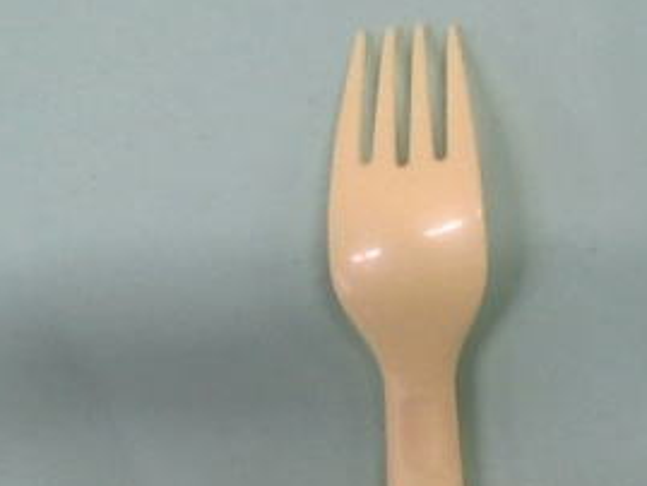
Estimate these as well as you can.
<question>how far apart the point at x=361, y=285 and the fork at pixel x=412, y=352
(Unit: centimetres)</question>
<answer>1.4 centimeters</answer>
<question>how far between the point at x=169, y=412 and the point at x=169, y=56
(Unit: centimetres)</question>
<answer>6.1 centimeters</answer>
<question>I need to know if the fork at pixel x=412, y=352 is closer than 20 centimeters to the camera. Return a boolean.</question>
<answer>True</answer>
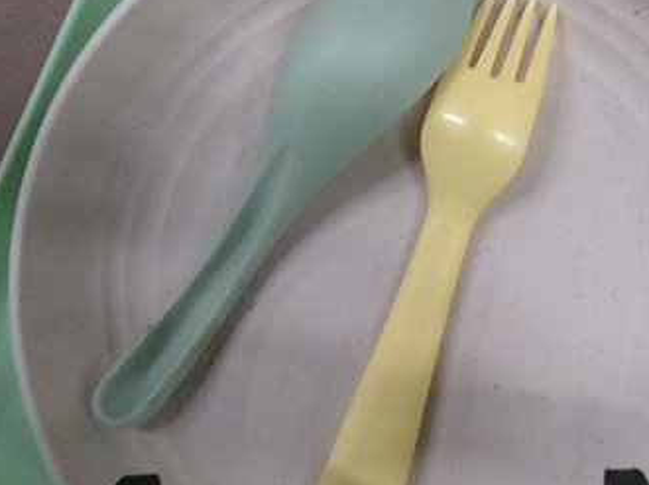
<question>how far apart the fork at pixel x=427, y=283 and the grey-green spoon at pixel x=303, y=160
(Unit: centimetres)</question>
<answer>4.4 centimeters</answer>
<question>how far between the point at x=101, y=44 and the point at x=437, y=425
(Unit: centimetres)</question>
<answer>12.6 centimeters</answer>
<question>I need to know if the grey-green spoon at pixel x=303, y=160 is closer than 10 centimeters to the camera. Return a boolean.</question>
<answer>False</answer>
